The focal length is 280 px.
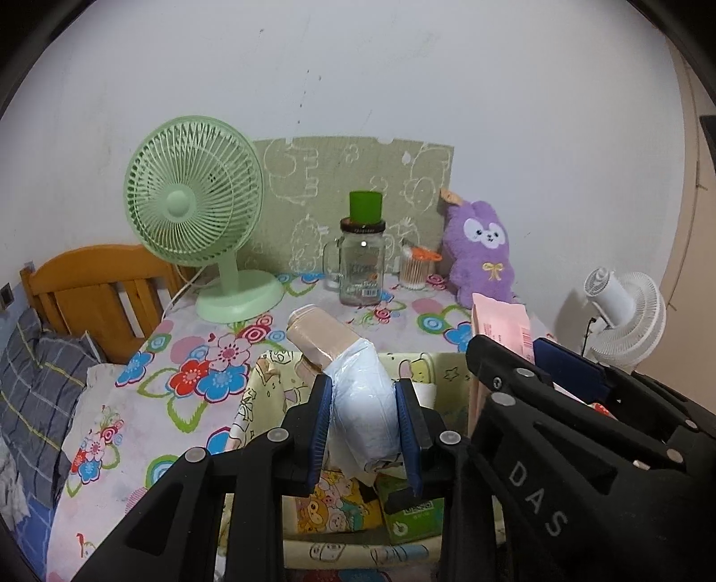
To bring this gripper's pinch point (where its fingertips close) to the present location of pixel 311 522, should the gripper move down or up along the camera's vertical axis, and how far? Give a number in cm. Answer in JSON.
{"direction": "down", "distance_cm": 10.2}

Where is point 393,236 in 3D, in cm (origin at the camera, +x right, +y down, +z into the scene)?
(6.7, -15.8, 55.1)

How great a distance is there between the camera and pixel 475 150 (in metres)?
0.454

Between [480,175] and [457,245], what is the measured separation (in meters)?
0.178

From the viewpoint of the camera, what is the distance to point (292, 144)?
1.434 feet

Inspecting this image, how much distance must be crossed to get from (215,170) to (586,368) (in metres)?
0.378

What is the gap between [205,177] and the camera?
0.261 meters

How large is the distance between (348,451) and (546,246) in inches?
27.71

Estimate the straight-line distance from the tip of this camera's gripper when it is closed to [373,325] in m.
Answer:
0.293

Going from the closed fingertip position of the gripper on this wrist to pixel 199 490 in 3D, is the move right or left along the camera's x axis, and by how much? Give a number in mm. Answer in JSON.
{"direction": "left", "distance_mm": 40}

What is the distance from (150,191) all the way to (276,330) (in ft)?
0.907

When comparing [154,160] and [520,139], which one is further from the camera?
[520,139]

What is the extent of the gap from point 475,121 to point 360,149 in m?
0.244

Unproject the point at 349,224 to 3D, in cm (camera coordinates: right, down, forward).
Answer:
(-1.8, -13.2, 40.0)

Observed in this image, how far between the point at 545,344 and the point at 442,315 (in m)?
0.326

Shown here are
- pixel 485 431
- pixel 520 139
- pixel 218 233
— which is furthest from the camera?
pixel 520 139

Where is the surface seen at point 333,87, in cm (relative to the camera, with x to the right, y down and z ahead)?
(-5.1, -41.3, 37.9)

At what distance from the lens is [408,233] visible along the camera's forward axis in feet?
1.801

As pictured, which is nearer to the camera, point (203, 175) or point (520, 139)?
point (203, 175)

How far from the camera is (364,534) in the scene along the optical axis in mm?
149

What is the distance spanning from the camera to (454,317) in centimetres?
44.7

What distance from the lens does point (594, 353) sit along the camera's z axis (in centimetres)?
54.4

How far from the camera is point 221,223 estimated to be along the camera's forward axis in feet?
0.998

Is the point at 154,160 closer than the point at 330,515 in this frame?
No

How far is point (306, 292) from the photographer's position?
50.8cm

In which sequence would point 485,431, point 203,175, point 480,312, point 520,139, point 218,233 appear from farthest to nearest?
point 520,139, point 218,233, point 203,175, point 480,312, point 485,431

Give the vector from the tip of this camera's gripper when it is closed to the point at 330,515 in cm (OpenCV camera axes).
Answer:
(-2.0, 10.2, 1.9)
